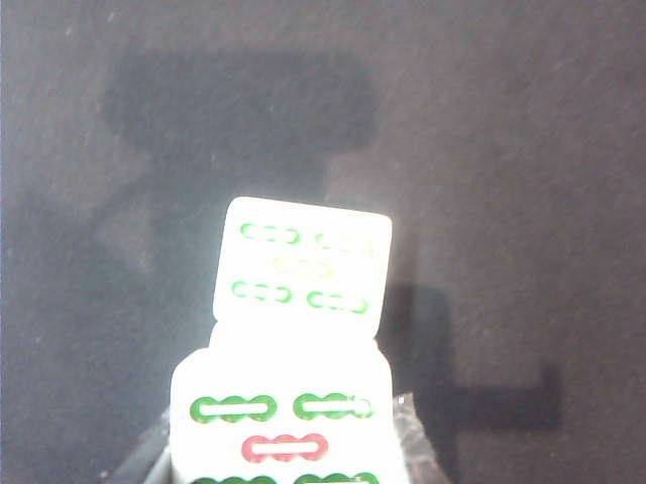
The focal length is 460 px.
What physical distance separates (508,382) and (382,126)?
0.287ft

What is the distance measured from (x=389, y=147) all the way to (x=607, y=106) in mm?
69

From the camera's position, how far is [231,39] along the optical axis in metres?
0.147

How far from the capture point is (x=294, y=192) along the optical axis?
14.3cm

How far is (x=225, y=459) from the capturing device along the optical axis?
89mm

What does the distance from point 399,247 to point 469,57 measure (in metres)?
0.064

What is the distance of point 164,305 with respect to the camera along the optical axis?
14.1cm

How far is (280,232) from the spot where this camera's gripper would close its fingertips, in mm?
49

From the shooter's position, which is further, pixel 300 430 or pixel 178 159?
pixel 178 159

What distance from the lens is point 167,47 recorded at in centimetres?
14.7

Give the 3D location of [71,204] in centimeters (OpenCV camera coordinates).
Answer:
(-8.1, -1.2, 14.4)

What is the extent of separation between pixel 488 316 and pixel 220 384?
0.086 m

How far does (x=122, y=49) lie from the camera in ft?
0.482

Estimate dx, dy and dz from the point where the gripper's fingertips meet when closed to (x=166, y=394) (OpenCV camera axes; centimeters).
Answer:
(-4.1, 0.8, 4.5)

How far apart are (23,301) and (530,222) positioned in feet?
0.519

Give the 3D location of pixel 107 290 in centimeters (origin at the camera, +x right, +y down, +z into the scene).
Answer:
(-6.9, 1.5, 14.2)

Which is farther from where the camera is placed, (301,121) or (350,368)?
(301,121)

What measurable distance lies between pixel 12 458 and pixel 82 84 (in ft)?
0.387

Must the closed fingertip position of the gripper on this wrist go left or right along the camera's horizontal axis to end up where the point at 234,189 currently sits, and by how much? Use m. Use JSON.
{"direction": "left", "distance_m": 0.021}

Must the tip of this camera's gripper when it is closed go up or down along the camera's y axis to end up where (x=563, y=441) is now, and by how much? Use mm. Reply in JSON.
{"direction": "down", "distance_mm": 21}

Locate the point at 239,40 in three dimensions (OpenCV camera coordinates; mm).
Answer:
(-29, -65, 147)

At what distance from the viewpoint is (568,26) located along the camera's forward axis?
146 mm

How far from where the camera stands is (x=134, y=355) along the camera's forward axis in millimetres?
140

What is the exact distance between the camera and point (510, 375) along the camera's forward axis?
0.139m

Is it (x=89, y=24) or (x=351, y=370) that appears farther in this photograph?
(x=89, y=24)
